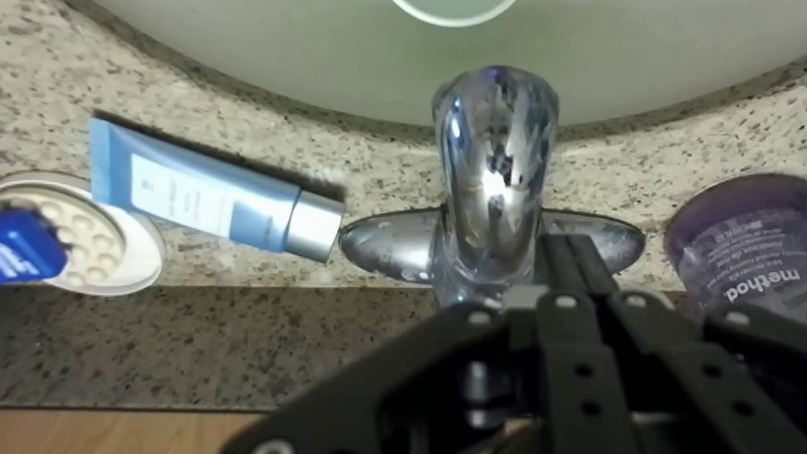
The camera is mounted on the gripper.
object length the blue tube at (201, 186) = 0.119 m
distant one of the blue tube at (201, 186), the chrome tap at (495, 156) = the blue tube
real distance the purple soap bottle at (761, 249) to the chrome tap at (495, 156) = 0.148 m
